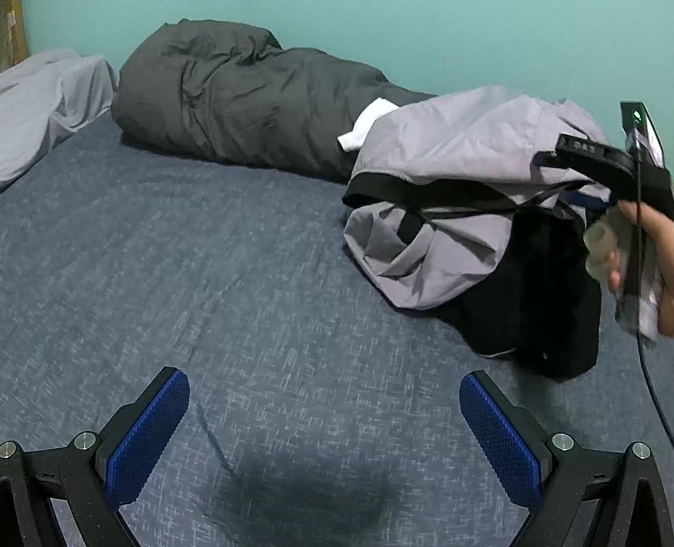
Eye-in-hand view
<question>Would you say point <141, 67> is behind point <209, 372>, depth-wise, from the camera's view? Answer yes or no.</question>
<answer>yes</answer>
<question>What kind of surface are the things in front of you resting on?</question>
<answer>They are resting on a wide, flat surface covered in dark blue-grey patterned fabric, like a bed.</answer>
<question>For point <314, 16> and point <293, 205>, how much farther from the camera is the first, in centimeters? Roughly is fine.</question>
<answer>14 centimetres</answer>
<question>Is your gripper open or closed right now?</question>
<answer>It is open.</answer>
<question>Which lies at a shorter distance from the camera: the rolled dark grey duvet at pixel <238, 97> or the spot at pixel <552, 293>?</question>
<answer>the spot at pixel <552, 293></answer>
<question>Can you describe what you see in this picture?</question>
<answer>I see a rolled-up dark grey bedding item and a crumpled light grey and black heap of fabric by a green wall, with a hand holding a black device on the right and my two blue-padded gripper fingers in front.</answer>
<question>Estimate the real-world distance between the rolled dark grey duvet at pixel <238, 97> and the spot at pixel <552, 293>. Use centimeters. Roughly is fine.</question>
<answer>58 centimetres</answer>
